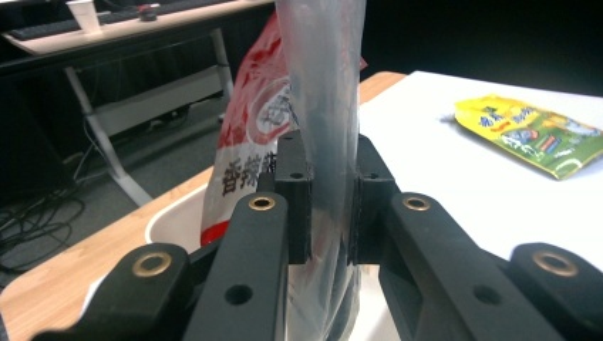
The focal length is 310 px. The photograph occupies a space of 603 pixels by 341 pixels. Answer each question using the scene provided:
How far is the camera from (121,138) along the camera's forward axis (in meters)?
1.853

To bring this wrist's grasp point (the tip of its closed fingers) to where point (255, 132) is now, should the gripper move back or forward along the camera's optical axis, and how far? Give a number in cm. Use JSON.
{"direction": "forward", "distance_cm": 8.6}

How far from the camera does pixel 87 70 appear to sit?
140.8cm

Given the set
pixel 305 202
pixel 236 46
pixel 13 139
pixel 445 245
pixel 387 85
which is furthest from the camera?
pixel 236 46

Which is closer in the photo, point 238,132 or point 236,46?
point 238,132

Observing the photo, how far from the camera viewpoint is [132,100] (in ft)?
5.118

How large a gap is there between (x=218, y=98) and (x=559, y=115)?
88.75 inches

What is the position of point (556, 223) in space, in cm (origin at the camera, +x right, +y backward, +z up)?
(26.5, -31.8, -5.5)

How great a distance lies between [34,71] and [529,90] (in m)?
1.137

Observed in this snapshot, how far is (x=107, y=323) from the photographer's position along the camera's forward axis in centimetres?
4.8

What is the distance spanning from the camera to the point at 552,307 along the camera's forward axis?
53mm

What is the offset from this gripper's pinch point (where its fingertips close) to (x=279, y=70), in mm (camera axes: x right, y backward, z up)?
(-17, -62, 51)

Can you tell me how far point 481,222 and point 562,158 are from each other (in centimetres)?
15.1

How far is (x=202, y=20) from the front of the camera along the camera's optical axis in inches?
43.14

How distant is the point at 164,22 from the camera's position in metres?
1.081

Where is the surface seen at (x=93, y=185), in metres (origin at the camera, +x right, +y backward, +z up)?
(-1.089, -1.602, -0.076)

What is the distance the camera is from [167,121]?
6.869ft

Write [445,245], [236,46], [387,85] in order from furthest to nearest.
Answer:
[236,46]
[387,85]
[445,245]

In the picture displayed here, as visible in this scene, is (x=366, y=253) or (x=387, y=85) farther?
(x=387, y=85)

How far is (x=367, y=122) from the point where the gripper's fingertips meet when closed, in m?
0.443

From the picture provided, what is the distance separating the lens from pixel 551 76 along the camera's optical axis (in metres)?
0.669

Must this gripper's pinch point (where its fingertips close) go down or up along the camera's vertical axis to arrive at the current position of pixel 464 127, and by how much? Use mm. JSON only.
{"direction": "up", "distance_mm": 66}

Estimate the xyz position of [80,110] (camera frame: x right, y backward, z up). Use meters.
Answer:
(-1.078, -1.492, 0.296)

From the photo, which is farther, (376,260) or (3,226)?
(3,226)

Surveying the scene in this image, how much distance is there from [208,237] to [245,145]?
0.066 metres

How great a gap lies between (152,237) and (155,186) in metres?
1.451

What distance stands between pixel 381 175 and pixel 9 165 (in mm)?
1743
